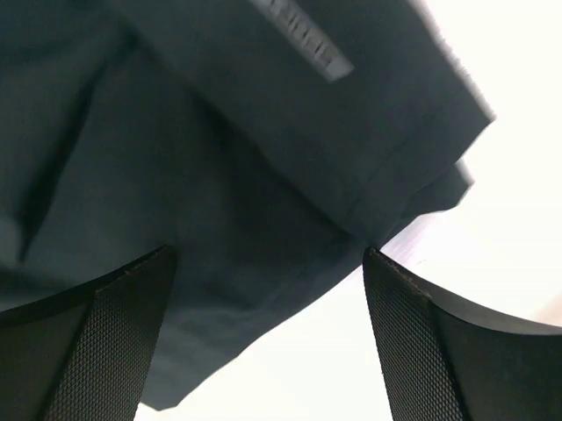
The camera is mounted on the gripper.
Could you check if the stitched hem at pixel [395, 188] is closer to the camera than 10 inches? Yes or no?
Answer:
yes
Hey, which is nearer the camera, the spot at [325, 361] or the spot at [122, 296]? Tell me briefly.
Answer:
The spot at [122, 296] is in front.
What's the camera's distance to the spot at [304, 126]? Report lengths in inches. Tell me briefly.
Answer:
Roughly 5.2 inches.
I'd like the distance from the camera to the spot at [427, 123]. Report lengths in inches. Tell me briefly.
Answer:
The depth is 5.3 inches.
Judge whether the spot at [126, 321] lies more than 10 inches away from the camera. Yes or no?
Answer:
no
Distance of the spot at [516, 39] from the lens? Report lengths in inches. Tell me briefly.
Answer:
Roughly 5.2 inches from the viewpoint.
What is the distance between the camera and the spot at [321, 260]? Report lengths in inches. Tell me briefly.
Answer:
I'd estimate 6.2 inches.
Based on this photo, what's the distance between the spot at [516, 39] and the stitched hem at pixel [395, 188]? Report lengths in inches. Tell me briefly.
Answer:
Around 2.9 inches.
